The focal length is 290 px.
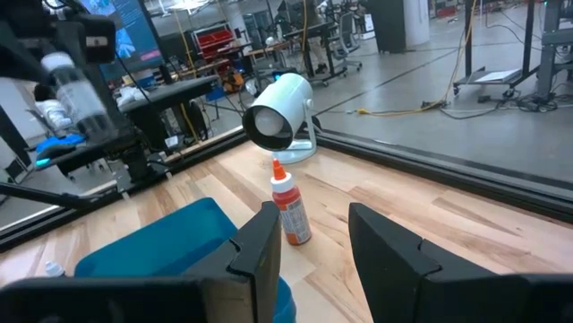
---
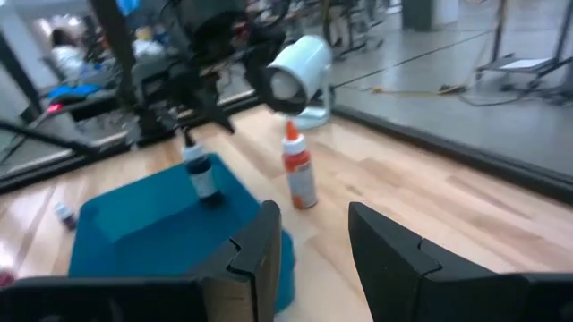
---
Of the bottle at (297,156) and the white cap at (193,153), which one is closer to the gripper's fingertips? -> the bottle
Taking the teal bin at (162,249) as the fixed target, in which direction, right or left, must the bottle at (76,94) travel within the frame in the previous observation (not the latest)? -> right
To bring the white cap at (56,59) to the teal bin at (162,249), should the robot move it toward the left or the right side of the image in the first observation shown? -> right
